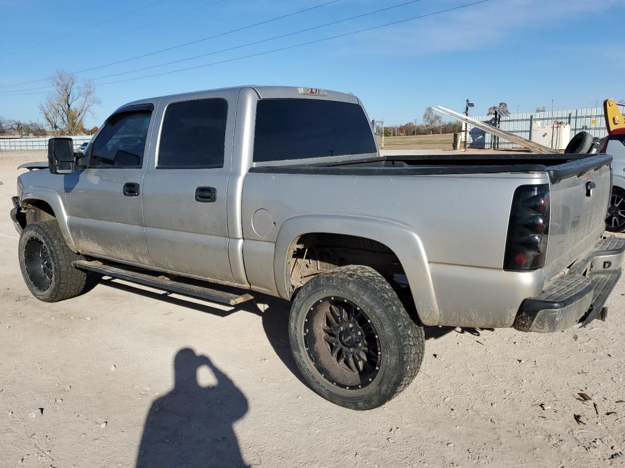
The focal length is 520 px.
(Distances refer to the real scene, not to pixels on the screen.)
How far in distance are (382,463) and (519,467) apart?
2.43 feet

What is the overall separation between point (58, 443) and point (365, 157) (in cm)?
331

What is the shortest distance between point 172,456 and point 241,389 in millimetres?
816

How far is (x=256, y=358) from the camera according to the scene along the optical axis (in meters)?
4.22

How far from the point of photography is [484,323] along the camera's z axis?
2975 millimetres

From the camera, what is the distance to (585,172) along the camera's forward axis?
3.37 m

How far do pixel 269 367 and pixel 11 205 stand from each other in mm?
11927

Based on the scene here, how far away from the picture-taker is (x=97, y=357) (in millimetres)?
4334

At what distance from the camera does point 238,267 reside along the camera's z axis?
391 centimetres

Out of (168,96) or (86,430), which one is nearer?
(86,430)

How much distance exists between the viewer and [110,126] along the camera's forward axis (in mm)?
5027

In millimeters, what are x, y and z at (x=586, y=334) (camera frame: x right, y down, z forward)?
(2349, 864, 4485)

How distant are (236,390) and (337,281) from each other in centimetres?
114

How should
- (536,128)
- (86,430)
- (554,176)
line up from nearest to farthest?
(554,176) → (86,430) → (536,128)

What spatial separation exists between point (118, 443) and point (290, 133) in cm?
252

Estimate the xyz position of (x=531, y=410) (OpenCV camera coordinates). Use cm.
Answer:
(142, 114, 339)

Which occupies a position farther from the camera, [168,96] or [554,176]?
[168,96]

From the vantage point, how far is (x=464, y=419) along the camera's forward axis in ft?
10.9

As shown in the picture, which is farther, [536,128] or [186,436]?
[536,128]

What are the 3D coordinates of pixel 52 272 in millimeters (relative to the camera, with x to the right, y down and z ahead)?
(-2729, 407, 5496)

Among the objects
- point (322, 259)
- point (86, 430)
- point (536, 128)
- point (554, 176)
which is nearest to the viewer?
point (554, 176)

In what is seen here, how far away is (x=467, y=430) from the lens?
3198 millimetres

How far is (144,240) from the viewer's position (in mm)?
4545
